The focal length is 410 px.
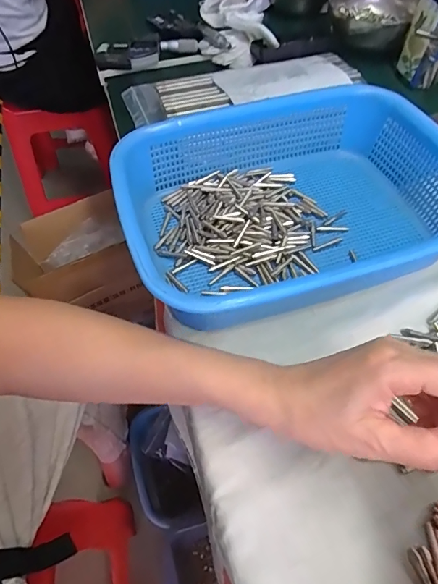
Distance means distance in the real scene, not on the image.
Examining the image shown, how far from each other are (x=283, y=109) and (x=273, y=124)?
0.055 ft

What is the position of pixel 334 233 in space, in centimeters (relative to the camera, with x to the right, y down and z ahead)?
(10.7, -5.6, 38.8)

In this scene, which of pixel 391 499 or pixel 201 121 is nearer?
pixel 391 499

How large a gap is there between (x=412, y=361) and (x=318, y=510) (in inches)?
4.62

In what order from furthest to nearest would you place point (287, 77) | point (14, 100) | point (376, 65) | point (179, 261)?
point (14, 100) > point (376, 65) > point (287, 77) > point (179, 261)

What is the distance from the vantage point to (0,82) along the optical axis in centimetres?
98.9

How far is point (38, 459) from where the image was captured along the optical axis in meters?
0.525

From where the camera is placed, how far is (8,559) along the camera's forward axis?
1.291 ft

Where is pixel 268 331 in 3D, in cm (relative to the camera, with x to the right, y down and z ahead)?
(3.9, 3.0, 33.5)

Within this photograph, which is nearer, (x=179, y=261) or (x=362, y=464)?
(x=362, y=464)

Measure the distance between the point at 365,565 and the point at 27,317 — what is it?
25.8cm

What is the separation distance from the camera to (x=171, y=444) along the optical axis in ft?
3.067

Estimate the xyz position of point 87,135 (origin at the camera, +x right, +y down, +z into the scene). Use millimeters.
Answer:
(-444, -527, 1318)

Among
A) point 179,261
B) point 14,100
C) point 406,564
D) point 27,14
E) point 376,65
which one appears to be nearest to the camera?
point 406,564

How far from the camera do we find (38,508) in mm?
492

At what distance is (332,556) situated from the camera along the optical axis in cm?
25.8

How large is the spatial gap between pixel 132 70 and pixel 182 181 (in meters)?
0.255

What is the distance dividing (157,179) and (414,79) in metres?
0.361

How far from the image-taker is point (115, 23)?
2.992 feet

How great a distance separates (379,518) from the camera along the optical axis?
27.0 centimetres

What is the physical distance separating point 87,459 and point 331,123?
83.1cm

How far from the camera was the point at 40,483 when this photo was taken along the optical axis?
20.14 inches

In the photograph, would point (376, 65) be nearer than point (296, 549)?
No
